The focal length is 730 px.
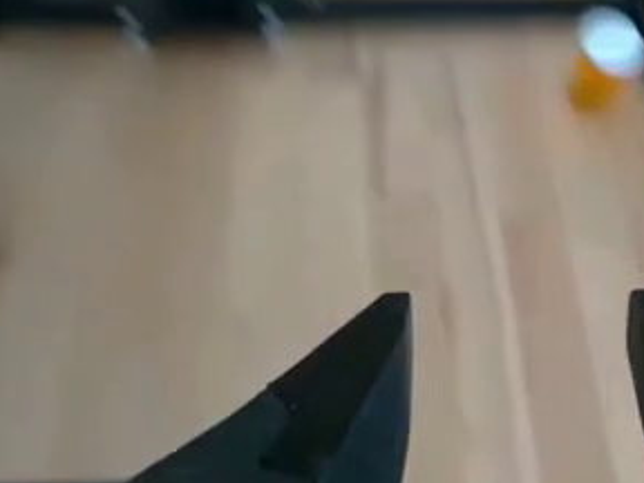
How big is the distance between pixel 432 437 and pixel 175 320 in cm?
18.0

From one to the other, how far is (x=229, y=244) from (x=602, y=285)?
0.260 m

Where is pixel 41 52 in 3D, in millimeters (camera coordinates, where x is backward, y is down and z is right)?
(-606, -148, -214)

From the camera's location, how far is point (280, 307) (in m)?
0.492

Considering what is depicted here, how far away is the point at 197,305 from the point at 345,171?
5.54 inches

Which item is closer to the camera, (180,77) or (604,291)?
(604,291)

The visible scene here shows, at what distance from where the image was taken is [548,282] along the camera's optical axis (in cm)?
48.7

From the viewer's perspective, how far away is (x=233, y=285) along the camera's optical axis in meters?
0.502

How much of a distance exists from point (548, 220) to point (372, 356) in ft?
1.495

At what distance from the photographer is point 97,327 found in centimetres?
49.5

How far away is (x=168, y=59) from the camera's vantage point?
23.52 inches

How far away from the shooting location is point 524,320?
475mm

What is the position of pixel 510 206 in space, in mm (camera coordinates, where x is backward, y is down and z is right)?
(-518, -25, 139)

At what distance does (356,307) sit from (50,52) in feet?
1.060

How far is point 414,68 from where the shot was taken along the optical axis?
583mm

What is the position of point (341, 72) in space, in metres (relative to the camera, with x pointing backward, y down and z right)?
(-0.584, -0.136, 0.017)

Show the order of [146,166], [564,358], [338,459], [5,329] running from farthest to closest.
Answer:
[146,166] → [5,329] → [564,358] → [338,459]

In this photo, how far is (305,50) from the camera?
596 mm

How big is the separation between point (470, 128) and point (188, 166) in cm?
21.2

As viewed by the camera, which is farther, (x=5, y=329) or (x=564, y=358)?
(x=5, y=329)

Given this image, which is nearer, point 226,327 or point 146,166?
point 226,327

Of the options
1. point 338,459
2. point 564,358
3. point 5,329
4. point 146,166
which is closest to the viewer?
point 338,459

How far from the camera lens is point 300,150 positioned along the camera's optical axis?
550mm
